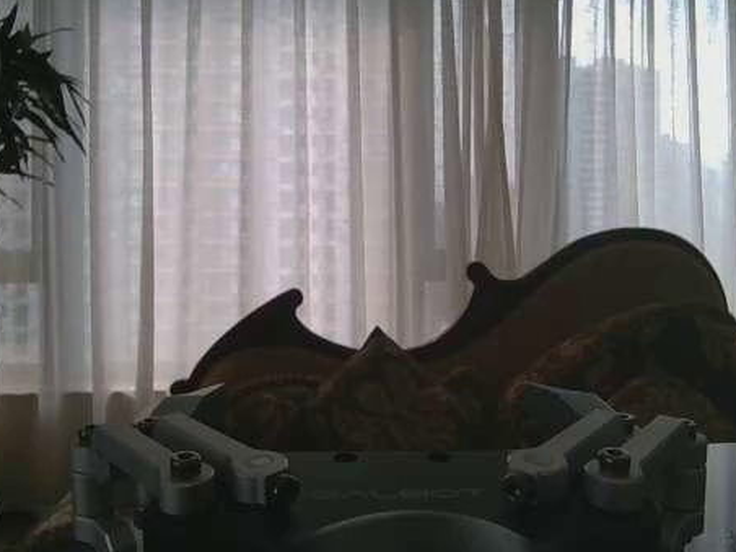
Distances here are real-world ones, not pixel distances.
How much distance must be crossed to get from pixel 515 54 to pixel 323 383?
1627mm

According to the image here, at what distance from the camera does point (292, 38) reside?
2.360 m

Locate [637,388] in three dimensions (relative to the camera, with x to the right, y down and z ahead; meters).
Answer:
(0.658, 0.274, 1.602)

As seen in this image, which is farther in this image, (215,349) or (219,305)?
(219,305)

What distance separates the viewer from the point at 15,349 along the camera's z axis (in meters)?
2.284

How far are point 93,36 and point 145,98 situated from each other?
0.294 m

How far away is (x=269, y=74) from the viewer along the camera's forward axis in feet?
7.722

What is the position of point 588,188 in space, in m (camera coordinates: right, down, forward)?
(0.876, -0.353, 2.570)

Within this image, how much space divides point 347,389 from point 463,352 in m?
0.478

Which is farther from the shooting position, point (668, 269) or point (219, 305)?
point (219, 305)

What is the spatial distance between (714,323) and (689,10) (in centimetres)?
153.6

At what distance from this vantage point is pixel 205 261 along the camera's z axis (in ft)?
7.707

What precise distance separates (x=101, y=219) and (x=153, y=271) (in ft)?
0.877

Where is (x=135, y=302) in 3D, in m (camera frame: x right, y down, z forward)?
(-0.855, 0.094, 2.319)

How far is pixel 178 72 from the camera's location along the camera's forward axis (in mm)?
2305

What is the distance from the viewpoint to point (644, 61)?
257.9 cm

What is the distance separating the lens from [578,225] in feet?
8.429

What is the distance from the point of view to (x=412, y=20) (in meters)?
2.424

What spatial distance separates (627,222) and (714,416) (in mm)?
1199

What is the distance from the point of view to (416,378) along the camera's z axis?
156.7 cm
